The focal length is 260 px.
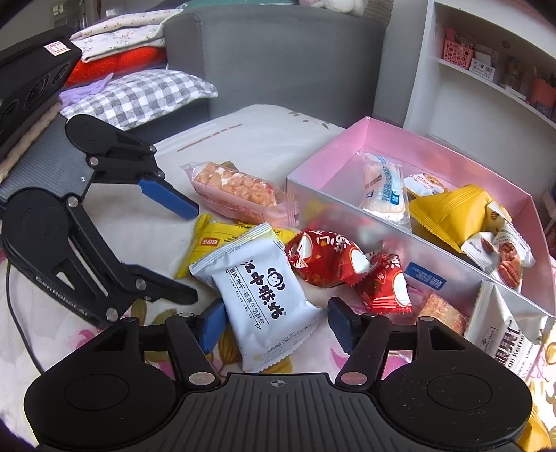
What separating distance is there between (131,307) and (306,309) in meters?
0.127

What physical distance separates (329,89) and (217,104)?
0.403 m

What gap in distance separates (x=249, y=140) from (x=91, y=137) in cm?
21.9

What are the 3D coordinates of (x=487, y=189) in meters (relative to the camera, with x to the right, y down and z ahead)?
(0.266, -0.064, 0.247)

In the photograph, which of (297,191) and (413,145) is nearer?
(297,191)

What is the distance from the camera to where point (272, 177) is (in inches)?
10.66

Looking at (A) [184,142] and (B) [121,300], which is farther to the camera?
(A) [184,142]

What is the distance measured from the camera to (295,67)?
55.0cm

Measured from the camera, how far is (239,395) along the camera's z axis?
0.051 metres

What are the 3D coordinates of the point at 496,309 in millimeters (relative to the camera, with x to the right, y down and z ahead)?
(135, 43, 115)

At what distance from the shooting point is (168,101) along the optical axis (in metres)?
0.357

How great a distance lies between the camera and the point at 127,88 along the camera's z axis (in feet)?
1.086

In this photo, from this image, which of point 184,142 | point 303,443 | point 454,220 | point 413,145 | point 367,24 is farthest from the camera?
point 367,24

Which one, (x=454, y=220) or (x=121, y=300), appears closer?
(x=121, y=300)

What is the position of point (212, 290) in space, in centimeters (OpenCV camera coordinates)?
(-4.7, 3.6, 17.8)

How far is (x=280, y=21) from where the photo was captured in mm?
428

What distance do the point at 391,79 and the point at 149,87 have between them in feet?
3.119

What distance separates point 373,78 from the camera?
0.832m

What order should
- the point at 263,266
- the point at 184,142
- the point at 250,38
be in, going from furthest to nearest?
the point at 250,38
the point at 184,142
the point at 263,266

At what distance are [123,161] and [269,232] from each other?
0.117 meters

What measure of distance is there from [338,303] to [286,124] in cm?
31.6

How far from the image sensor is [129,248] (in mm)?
203

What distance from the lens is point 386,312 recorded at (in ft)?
0.452
